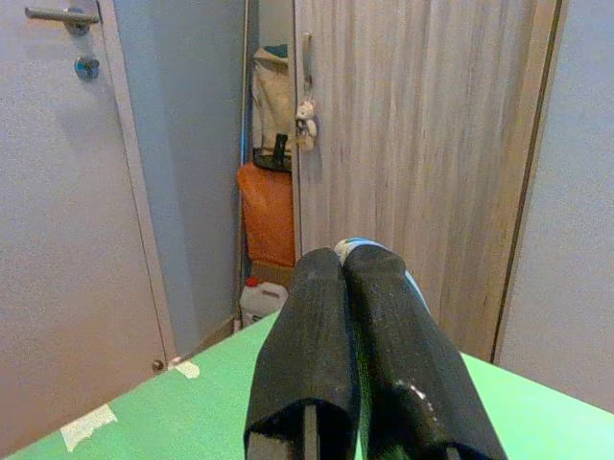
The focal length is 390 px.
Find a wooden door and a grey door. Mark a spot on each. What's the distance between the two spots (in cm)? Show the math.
Wooden door: pixel (422, 144), depth ≈ 80.2 cm
Grey door: pixel (67, 193), depth ≈ 77.0 cm
Difference in the image plane ≈ 71.9 cm
Depth difference = 80.2 - 77.0 = 3.2 cm
Straight-line distance = √(difference in the image plane² + depth difference²) = √(71.9² + 3.2²) = 72.0 cm
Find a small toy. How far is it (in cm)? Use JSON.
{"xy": [307, 122], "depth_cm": 86.5}
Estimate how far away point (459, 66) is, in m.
0.726
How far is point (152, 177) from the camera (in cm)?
92.5
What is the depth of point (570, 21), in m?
0.533
